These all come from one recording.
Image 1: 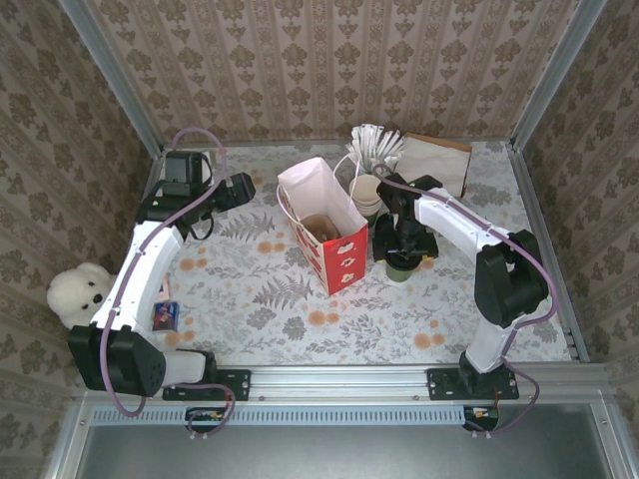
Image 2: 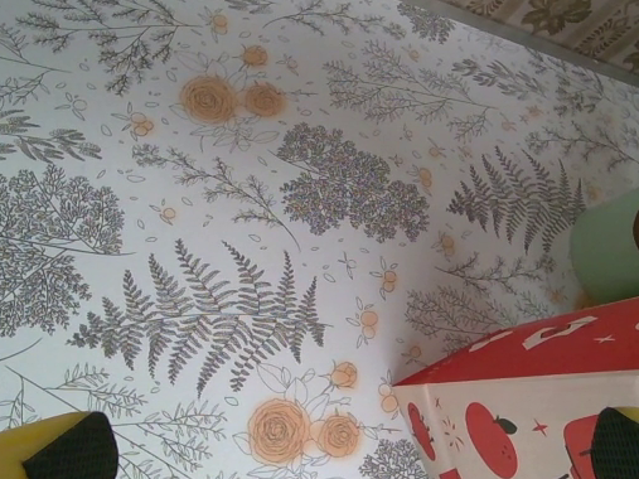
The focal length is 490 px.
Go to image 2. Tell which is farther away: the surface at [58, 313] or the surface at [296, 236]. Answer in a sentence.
Of the surface at [58, 313] and the surface at [296, 236], the one with the larger depth is the surface at [296, 236].

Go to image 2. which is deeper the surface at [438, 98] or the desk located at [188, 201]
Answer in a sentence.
Comparing the surface at [438, 98] with the desk located at [188, 201], the object at greater depth is the surface at [438, 98].

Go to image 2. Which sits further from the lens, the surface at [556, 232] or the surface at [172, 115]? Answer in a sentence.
Of the surface at [172, 115] and the surface at [556, 232], the more distant from the viewpoint is the surface at [556, 232].

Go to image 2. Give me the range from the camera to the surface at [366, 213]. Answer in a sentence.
The camera sees the surface at [366, 213] at a depth of 37.9 cm.

